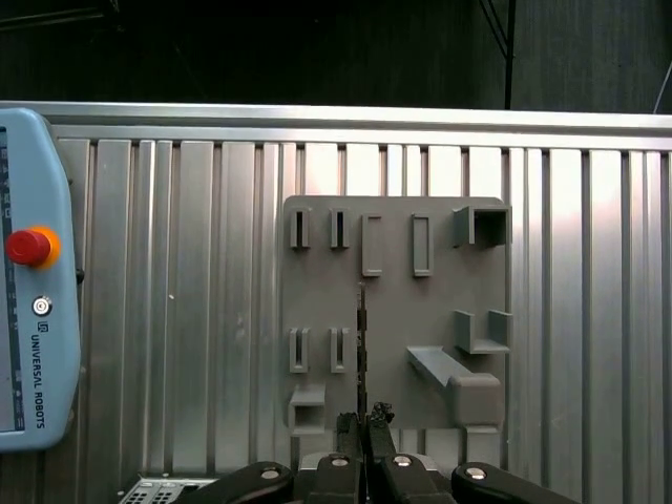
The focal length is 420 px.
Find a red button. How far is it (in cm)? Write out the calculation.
Location: (28, 247)
Edges: (28, 230), (28, 265)
Size in pixels = 265 - 230 = 35 px
Actual size: about 2.8 cm
Distance = focal length * actual size / size in pixels = 420 * 2.8 / 35 = 33.6 cm
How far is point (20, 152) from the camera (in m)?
0.349
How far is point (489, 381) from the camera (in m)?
0.251
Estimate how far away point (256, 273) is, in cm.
39.1
